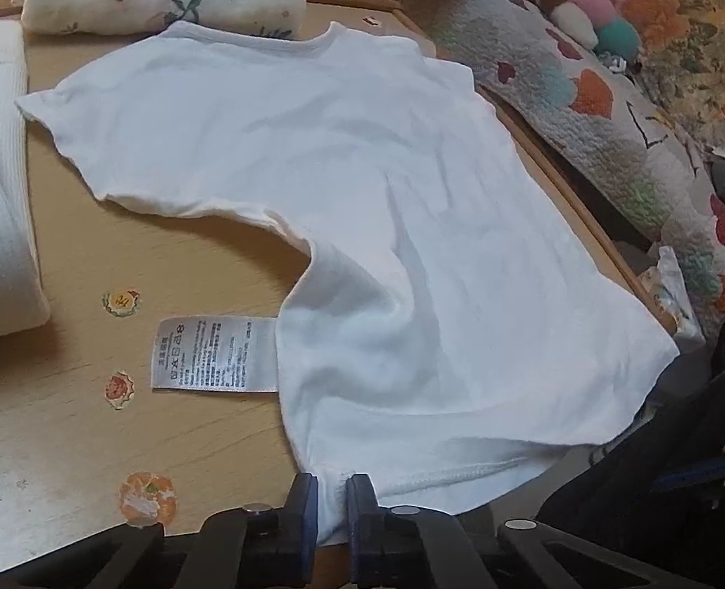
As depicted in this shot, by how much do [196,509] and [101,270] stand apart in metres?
0.098

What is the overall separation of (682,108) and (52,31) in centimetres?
137.5

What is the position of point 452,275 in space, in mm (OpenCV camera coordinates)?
(45, -10, 260)

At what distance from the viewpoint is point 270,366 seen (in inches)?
7.35

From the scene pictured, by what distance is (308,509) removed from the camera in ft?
0.367

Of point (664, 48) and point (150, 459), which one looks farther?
point (664, 48)

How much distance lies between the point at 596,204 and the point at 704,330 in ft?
1.101

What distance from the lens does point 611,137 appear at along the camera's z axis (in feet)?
2.874

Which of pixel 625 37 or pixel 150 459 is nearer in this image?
pixel 150 459

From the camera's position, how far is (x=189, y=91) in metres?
0.262

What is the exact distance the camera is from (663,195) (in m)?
0.837

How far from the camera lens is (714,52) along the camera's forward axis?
3.494 feet

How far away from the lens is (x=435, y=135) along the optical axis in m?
0.335

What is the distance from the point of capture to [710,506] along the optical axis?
0.661 feet

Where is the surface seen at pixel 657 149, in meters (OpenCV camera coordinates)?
(0.543, -0.284, 0.847)

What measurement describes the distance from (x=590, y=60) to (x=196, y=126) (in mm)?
986

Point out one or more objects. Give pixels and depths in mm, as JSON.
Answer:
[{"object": "shirt", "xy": [370, 226], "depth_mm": 246}]

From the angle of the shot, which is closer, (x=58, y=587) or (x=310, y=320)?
(x=58, y=587)
